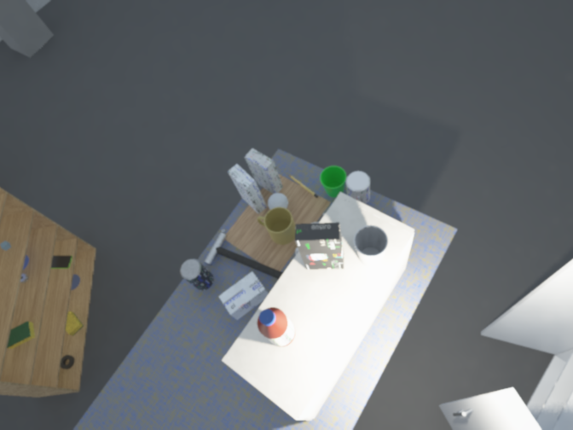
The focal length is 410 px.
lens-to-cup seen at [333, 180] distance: 1.39 m
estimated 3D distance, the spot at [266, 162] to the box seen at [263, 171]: 0.03 m
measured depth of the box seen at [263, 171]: 1.30 m
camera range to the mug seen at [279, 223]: 1.37 m
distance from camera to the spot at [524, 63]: 2.40 m
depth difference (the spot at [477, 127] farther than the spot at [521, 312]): 0.87 m
